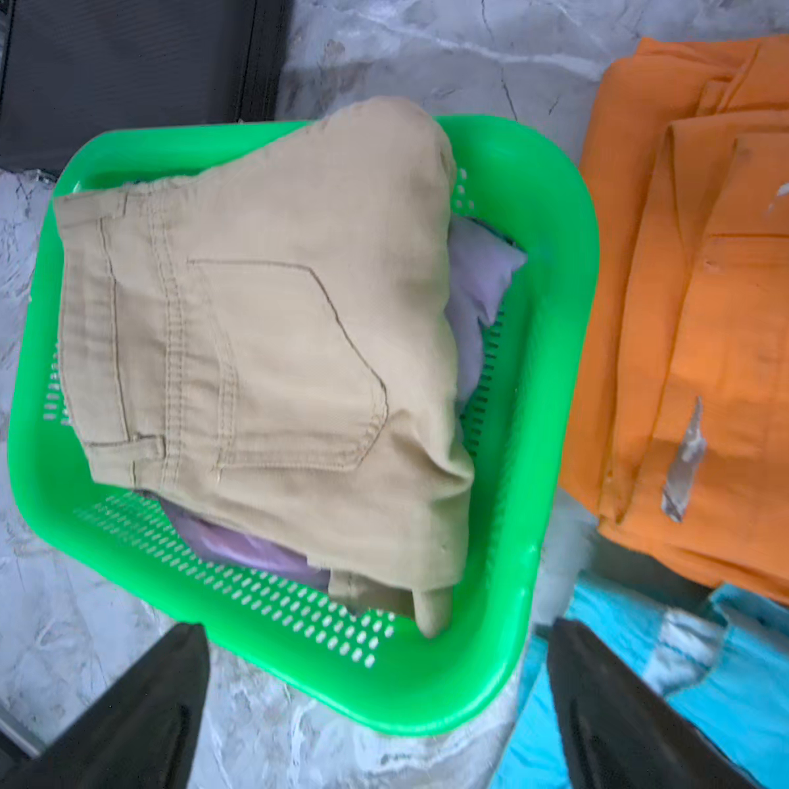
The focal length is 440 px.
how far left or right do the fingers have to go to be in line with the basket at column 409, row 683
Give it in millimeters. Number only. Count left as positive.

-12

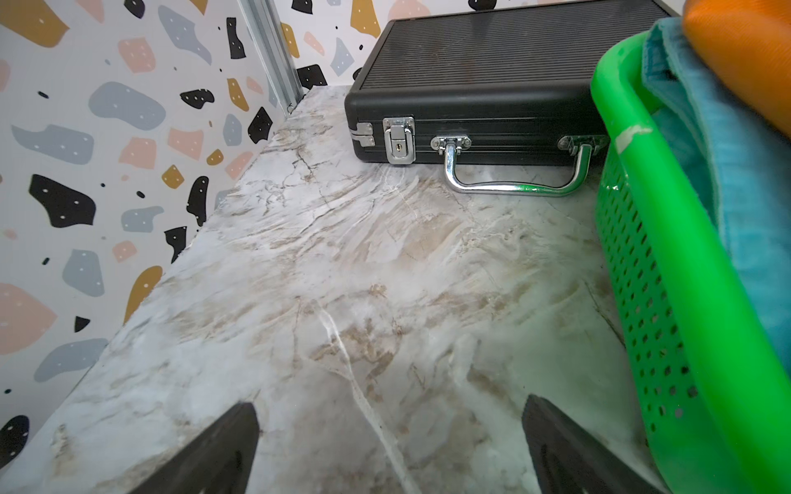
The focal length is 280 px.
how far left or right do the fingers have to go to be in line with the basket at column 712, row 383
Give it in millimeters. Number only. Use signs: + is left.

-83

